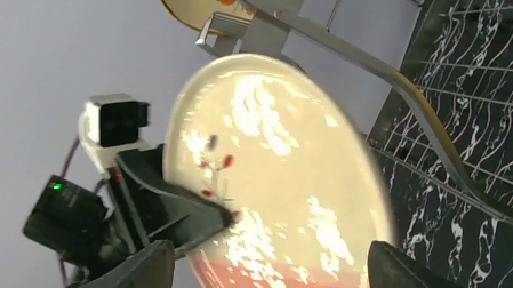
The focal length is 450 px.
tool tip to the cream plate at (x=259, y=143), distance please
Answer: The fingertips are 145 mm from the cream plate at (x=259, y=143).
